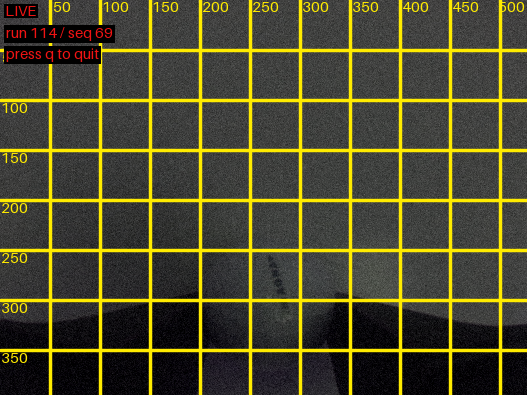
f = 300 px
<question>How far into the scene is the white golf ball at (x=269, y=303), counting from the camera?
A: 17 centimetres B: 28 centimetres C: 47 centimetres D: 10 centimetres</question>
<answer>D</answer>
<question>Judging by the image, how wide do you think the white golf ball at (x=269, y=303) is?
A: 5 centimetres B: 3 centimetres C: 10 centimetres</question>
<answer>A</answer>
